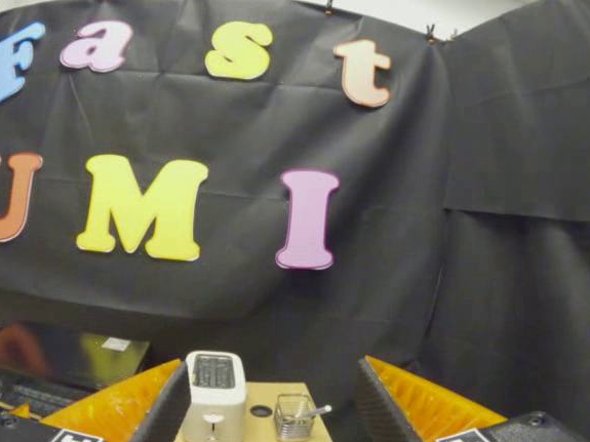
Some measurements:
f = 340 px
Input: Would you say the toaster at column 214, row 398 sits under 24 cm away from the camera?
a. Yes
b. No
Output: b
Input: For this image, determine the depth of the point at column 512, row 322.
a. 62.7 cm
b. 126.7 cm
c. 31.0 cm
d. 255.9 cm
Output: a
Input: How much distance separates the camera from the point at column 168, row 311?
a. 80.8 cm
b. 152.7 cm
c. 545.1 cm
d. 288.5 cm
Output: a
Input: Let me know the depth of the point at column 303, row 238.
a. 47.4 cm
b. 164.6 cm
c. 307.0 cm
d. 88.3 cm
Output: d
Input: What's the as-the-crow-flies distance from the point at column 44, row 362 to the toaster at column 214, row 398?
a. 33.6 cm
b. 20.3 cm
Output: a
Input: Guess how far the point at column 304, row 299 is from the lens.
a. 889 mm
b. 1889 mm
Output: a
